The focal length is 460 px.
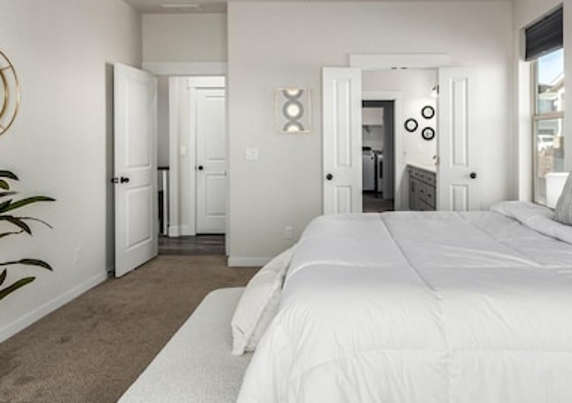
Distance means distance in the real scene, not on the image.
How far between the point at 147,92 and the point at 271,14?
1.54 m

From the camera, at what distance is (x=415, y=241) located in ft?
6.68

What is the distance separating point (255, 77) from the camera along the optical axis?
14.9 feet

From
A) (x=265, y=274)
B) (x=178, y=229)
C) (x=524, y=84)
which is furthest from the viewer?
(x=178, y=229)

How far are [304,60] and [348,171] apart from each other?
3.93 ft

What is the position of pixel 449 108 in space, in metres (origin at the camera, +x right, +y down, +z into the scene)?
(1.63, -0.92, 4.28)

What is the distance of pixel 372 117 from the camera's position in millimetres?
10330

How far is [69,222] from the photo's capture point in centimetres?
385

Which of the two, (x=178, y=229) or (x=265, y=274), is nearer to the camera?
(x=265, y=274)

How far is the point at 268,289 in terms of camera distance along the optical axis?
161 cm

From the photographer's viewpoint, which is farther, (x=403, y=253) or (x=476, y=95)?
(x=476, y=95)

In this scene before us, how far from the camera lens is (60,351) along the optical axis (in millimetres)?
2957

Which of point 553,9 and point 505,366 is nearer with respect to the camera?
point 505,366

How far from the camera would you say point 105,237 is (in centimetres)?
445

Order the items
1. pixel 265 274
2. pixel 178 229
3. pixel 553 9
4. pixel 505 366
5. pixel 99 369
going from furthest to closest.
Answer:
1. pixel 178 229
2. pixel 553 9
3. pixel 99 369
4. pixel 265 274
5. pixel 505 366

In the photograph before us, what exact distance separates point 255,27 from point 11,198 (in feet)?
8.51

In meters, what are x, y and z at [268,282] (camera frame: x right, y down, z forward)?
(-0.05, 0.28, 1.65)

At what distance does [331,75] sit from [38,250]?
2.81 meters

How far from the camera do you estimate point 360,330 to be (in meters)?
1.26

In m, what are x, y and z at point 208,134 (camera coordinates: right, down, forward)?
(-1.04, -0.95, 6.41)

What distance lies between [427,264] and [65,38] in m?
3.35

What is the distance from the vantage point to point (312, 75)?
176 inches

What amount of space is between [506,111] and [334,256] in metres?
3.46
